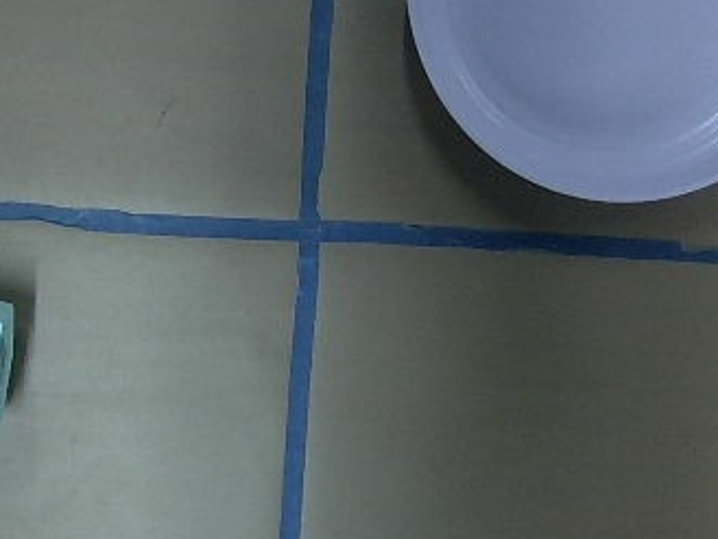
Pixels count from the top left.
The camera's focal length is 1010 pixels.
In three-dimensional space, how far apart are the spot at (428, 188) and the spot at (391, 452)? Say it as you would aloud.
Thirteen centimetres
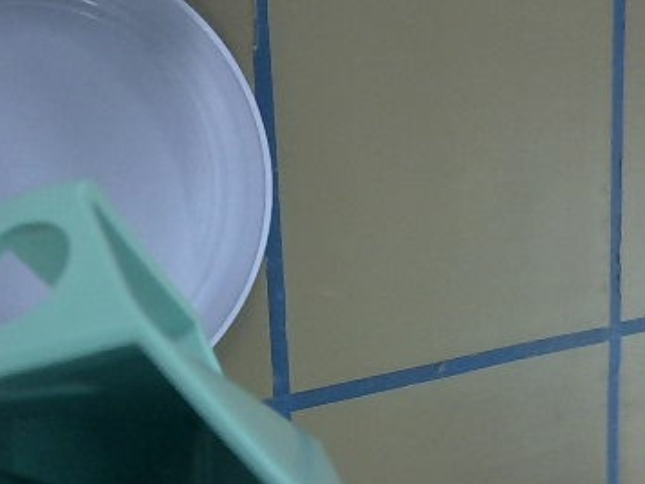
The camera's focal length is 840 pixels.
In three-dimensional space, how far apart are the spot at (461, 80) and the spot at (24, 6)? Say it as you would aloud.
Twenty-four centimetres
